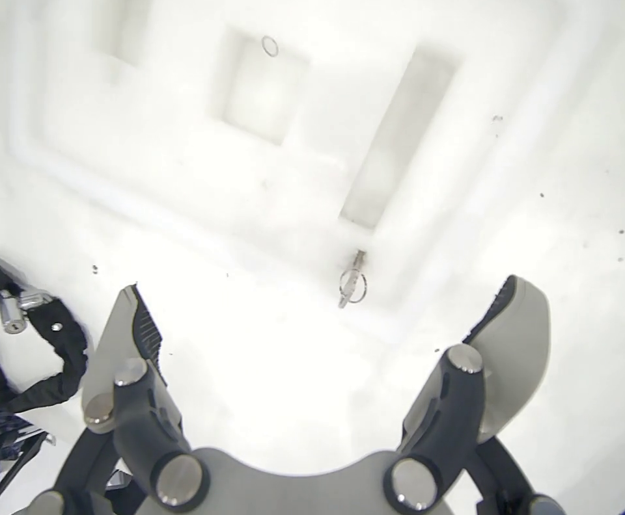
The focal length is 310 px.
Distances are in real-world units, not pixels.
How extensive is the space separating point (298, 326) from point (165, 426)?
0.622 feet

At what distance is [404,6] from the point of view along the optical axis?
15.0 cm

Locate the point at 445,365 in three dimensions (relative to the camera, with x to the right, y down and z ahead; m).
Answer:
(0.035, 0.029, 0.081)

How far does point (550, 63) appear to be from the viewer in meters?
0.142

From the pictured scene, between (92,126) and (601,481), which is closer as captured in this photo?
(92,126)

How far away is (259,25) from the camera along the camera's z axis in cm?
16.6

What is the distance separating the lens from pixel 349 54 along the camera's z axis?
0.162 meters

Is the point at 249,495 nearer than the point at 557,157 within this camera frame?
Yes

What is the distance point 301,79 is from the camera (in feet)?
0.562

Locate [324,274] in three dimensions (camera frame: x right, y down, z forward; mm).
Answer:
(6, 11, 199)

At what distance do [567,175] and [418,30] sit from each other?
125mm

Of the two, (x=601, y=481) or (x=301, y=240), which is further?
(x=601, y=481)

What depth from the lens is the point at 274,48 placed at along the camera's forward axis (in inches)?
6.64

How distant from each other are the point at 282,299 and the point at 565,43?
0.752ft

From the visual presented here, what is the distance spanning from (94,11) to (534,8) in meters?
0.240

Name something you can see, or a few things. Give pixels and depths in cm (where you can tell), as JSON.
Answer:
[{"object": "white foam tray", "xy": [65, 151], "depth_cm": 20.7}, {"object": "loose ring", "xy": [270, 47]}]

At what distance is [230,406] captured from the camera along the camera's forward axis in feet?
1.001

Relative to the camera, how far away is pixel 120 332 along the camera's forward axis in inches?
3.89
